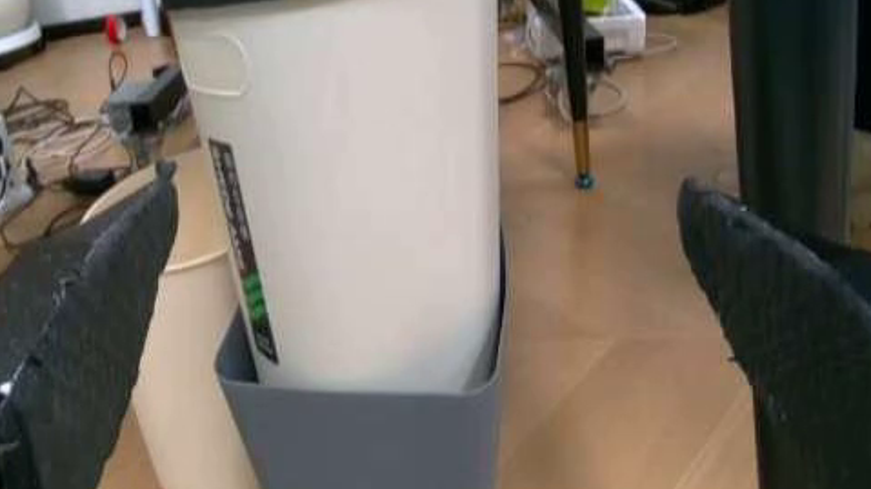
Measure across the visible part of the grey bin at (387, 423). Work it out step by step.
Physical size ≈ 17.8 cm
Opposite edges: (237, 423), (499, 423)
Size in pixels = 499 - 237 = 262 px
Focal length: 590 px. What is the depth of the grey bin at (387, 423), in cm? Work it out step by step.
Distance from the camera = focal length × physical size / size in pixels = 590 × 17.8 / 262 = 40.1 cm
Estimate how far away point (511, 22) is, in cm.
192.0
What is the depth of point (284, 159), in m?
0.333
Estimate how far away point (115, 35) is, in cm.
258.0
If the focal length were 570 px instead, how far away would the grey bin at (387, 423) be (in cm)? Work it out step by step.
Distance from the camera = focal length × physical size / size in pixels = 570 × 17.8 / 262 = 38.7 cm
